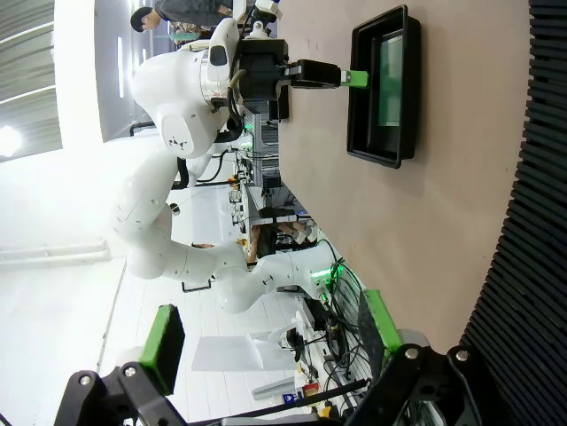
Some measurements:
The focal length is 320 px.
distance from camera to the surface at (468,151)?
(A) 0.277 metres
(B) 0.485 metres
A
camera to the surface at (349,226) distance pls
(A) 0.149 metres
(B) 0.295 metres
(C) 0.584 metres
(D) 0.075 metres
C
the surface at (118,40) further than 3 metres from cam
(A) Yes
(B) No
A
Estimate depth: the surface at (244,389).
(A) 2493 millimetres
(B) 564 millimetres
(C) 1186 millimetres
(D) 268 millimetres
A
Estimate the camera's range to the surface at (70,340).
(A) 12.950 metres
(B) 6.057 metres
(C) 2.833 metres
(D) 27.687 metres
C
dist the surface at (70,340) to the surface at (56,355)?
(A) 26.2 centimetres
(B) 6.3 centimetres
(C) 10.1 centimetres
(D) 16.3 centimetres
A
